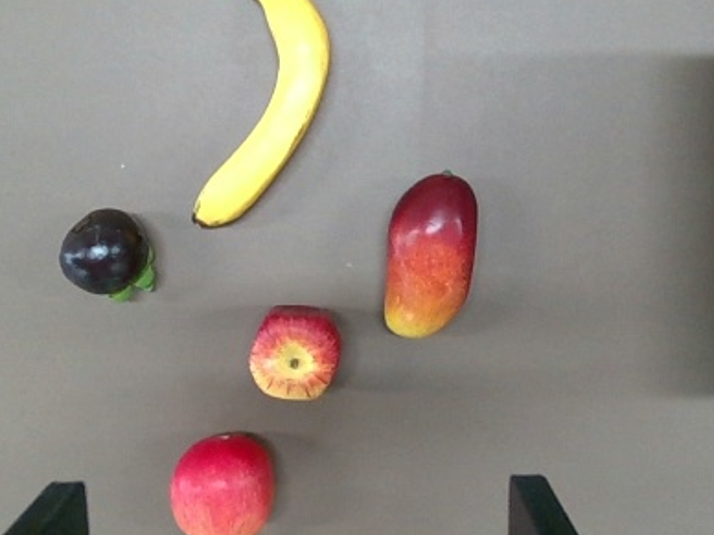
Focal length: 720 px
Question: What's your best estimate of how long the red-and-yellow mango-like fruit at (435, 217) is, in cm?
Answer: About 11.4 cm

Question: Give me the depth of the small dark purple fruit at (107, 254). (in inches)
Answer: About 19.6 in

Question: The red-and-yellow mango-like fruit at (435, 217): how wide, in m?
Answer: About 0.060 m

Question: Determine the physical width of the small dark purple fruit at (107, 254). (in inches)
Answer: About 2.6 in

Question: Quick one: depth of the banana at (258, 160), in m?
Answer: About 0.509 m

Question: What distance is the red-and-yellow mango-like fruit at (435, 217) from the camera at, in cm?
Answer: About 49.1 cm

